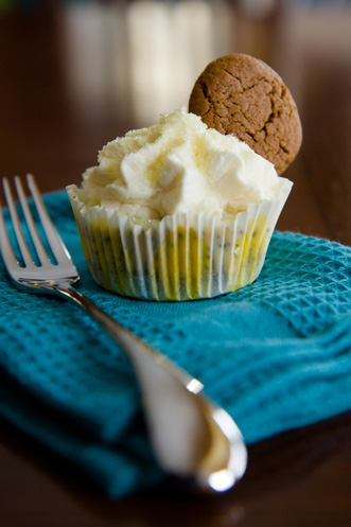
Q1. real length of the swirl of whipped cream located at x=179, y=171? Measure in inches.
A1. Approx. 2.3 in

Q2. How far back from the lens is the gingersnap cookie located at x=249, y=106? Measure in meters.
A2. Approx. 0.348 m

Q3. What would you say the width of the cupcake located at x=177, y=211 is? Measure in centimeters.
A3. Approx. 6.5 cm

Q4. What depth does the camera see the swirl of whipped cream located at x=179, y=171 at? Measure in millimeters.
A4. Approx. 311 mm

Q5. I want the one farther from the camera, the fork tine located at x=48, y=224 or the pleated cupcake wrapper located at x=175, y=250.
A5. The fork tine

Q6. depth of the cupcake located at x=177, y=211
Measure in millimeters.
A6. Approx. 310 mm

